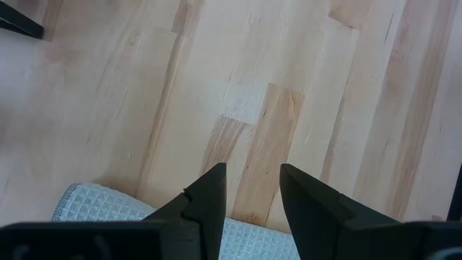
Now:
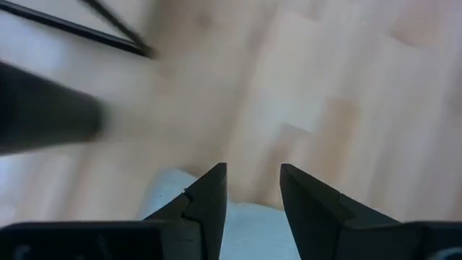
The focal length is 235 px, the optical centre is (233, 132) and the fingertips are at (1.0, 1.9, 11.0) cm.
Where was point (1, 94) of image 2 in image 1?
out of view
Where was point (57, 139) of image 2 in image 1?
out of view
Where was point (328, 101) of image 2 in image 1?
[270, 90]
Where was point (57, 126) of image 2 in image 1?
out of view
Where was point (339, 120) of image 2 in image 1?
[283, 112]
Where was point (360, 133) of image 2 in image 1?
[304, 125]
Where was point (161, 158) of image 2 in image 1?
[65, 170]
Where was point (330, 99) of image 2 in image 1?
[272, 87]
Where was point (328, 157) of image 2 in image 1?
[273, 154]
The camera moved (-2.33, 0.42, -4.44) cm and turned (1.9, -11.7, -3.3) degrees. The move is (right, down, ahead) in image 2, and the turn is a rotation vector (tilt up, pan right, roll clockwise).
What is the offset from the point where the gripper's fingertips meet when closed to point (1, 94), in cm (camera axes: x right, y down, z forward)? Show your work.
In image 1: out of view, so can't triangulate
Depth: about 14.8 cm
Right of the camera: about -14.8 cm
Down from the camera: about -2.5 cm
Offset = (right, down, depth) - fingertips = (-14.8, -2.5, 14.8) - (1.0, 1.9, 11.0) = (-15.8, -4.4, 3.8) cm
Between the fingers? no
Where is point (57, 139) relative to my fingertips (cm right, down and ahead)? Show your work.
In image 1: out of view, so can't triangulate
Depth: about 21.3 cm
Right of the camera: about -16.2 cm
Down from the camera: about 0.7 cm
Offset = (right, down, depth) - fingertips = (-16.2, 0.7, 21.3) - (1.0, 1.9, 11.0) = (-17.2, -1.2, 10.3) cm
Between the fingers? no
